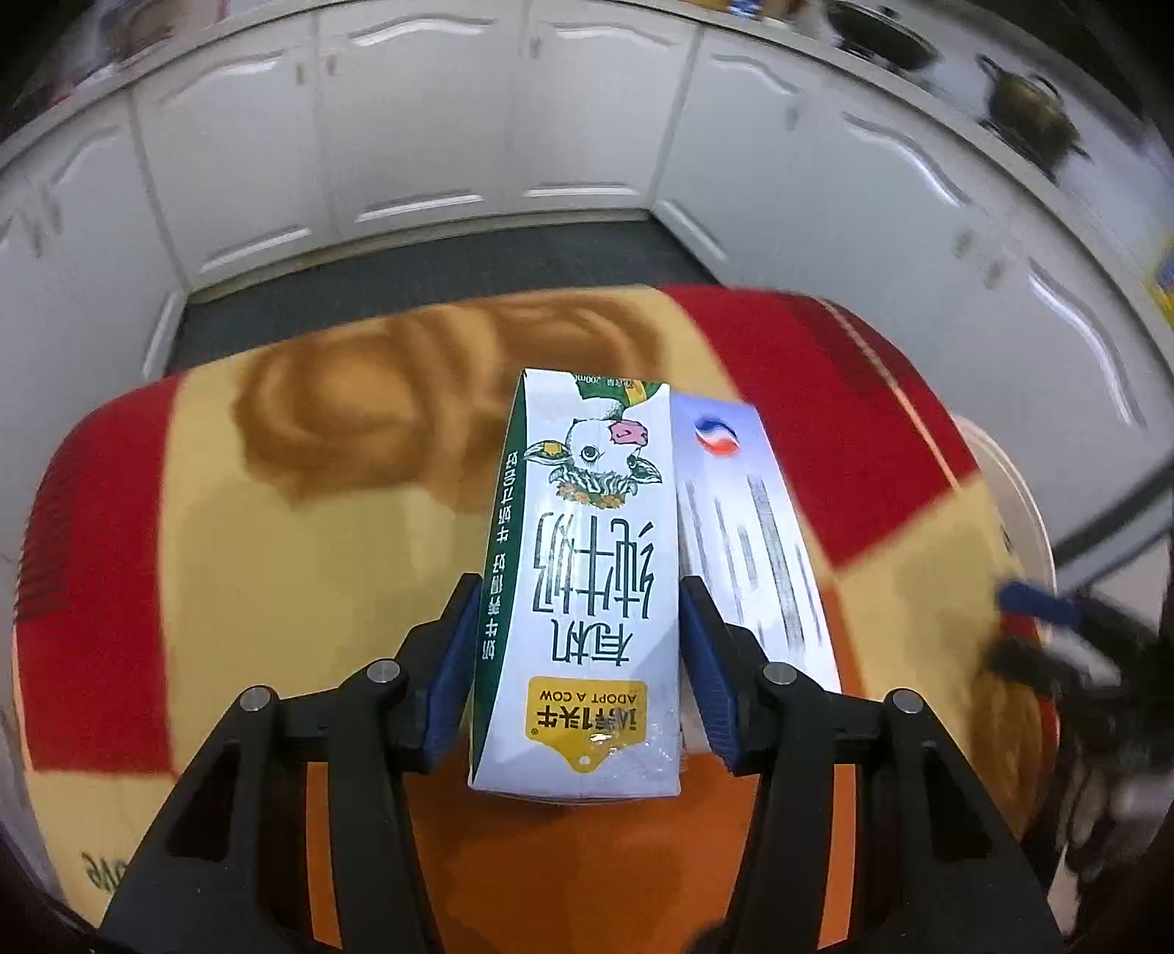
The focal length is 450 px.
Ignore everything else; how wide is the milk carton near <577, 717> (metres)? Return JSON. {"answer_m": 0.045}
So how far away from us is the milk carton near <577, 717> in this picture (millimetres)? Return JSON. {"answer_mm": 87}
